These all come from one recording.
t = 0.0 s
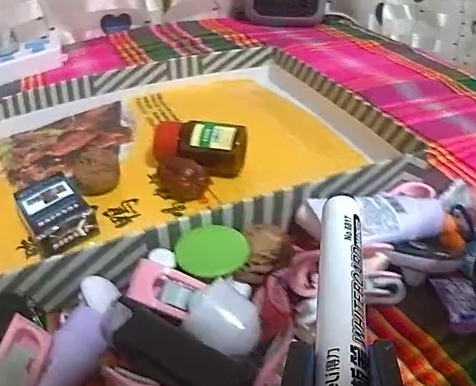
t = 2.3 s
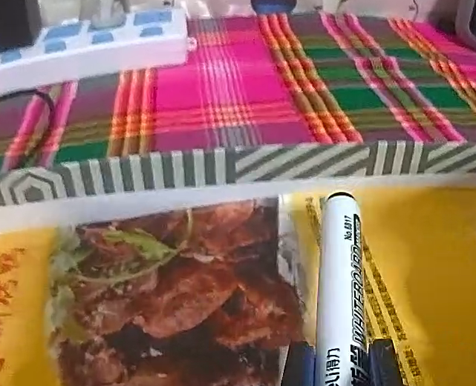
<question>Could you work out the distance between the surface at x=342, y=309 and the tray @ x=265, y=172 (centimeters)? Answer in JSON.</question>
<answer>{"result_cm": 11.0}</answer>
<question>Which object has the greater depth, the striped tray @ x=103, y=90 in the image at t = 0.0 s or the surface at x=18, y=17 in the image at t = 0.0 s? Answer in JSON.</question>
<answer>{"result": "surface at x=18, y=17 in the image at t = 0.0 s"}</answer>
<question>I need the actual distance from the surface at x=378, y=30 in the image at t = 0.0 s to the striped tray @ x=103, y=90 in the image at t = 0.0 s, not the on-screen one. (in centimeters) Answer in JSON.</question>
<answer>{"result_cm": 53.5}</answer>
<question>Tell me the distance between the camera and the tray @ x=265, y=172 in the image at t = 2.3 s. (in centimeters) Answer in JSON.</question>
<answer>{"result_cm": 22.4}</answer>
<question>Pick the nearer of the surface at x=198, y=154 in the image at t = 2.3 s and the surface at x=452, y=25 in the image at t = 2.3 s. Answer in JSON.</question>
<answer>{"result": "surface at x=198, y=154 in the image at t = 2.3 s"}</answer>
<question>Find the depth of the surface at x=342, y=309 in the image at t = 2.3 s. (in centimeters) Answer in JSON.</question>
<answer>{"result_cm": 12.3}</answer>
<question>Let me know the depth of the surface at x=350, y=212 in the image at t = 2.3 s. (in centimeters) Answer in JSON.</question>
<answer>{"result_cm": 16.3}</answer>
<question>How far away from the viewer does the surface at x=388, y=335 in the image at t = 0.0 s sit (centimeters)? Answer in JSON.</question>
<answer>{"result_cm": 19.1}</answer>
